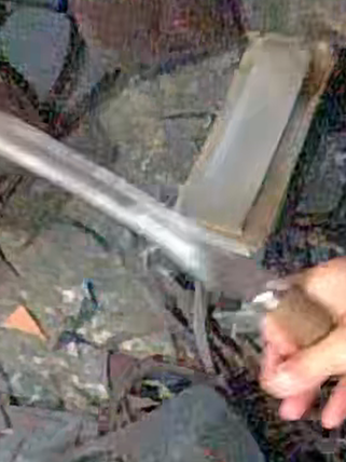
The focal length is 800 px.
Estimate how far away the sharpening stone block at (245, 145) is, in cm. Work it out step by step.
Endpoints: (302, 38), (213, 234)
Real size ≈ 19.8 cm
Size in the image = sqrt((302 - 213)^2 + (234 - 38)^2) = 215 px
Depth = focal length * real size / size in the image = 800 * 19.8 / 215 = 73.7 cm
